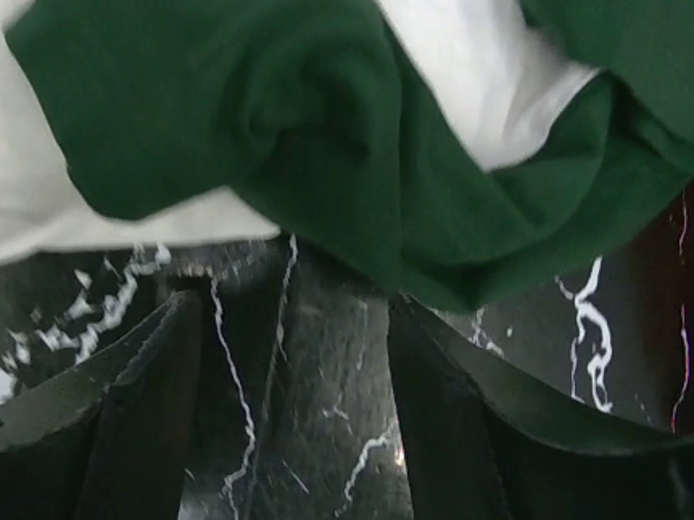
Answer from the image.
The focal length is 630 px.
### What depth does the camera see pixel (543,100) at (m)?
0.242 meters

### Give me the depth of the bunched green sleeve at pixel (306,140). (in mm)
187 millimeters

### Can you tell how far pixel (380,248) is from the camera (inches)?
7.7 inches

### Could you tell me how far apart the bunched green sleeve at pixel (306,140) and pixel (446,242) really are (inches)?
2.2 inches

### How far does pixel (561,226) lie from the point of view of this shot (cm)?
23.5 centimeters

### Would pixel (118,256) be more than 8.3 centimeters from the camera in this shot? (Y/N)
Y

